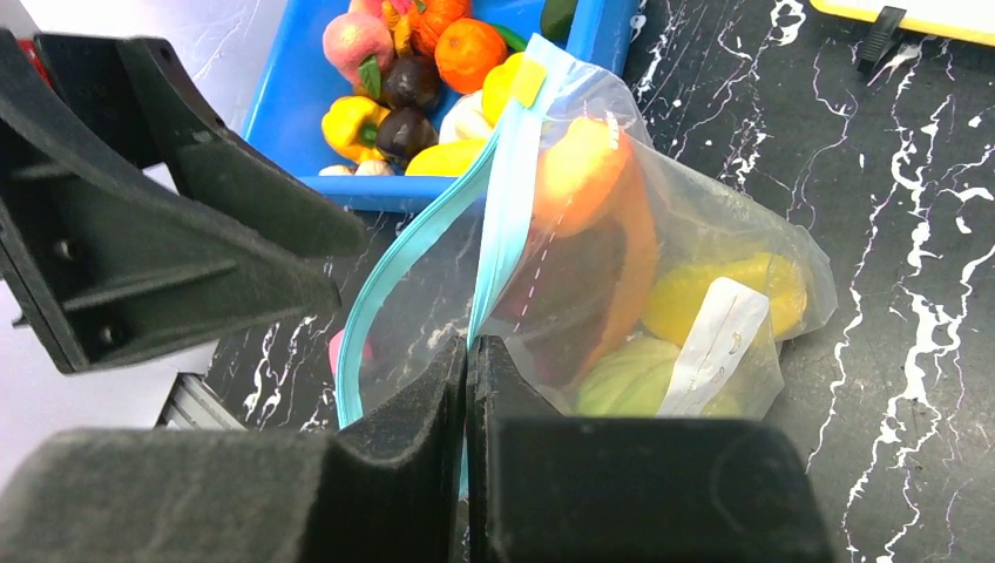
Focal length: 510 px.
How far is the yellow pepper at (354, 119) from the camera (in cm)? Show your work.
Actual span ≈ 6.7 cm
Edges: (350, 159), (357, 96)
Apparent span = √((357 − 350)² + (159 − 96)²) = 63 px
Depth = focal length × actual span ÷ apparent span = 510 × 6.7 ÷ 63 = 54.2 cm
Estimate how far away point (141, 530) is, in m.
0.03
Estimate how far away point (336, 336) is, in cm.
53.5
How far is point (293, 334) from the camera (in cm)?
60.3
